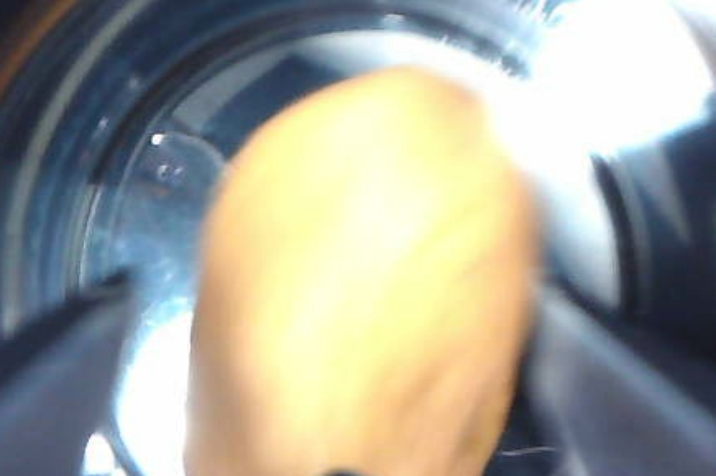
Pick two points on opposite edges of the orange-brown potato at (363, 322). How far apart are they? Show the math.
True size ≈ 5.9 cm
Edge pixels: (353, 474), (381, 72)
Size in the image = sqrt((381 - 353)^2 + (474 - 72)^2) = 403 px
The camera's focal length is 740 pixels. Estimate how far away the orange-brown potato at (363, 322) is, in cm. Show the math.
Distance from the camera = focal length * true size / size in the image = 740 * 5.9 / 403 = 10.8 cm
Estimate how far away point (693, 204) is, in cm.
15.5
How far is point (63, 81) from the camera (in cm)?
16.8
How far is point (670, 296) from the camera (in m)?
0.162
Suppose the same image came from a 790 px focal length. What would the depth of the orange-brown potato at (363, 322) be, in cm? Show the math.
Distance from the camera = focal length * true size / size in the image = 790 * 5.9 / 403 = 11.6 cm
